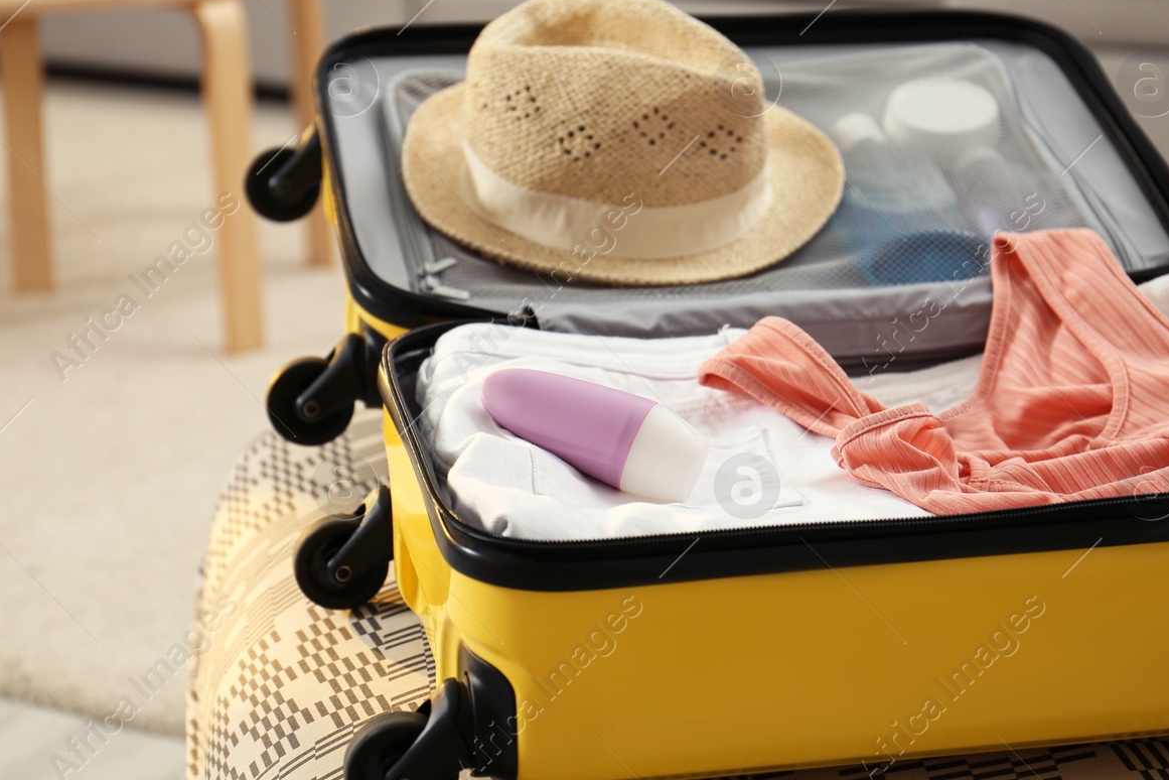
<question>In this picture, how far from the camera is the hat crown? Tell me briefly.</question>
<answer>I'd estimate 1.26 m.</answer>
